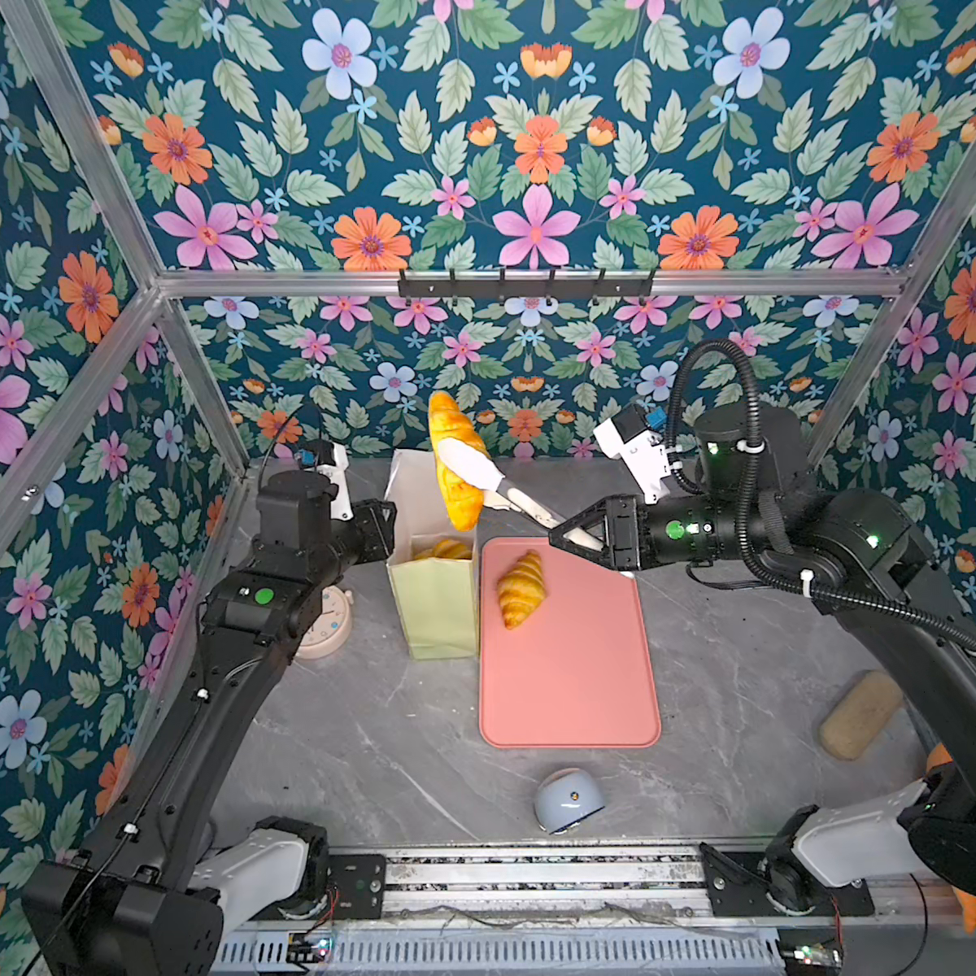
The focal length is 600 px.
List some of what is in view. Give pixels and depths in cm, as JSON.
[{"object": "striped yellow bread roll", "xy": [446, 548], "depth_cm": 94.9}, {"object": "pink round alarm clock", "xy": [326, 637], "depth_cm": 95.1}, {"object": "yellow croissant", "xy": [521, 586], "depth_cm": 98.5}, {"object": "tan sponge block", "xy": [843, 731], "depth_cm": 86.4}]
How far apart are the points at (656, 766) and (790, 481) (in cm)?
57.4
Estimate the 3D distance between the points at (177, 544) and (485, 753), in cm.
66.0
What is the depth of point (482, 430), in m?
1.212
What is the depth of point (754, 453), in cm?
41.5
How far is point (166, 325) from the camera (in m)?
0.993
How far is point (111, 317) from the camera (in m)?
0.880
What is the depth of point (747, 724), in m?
0.893
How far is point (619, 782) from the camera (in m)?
0.841
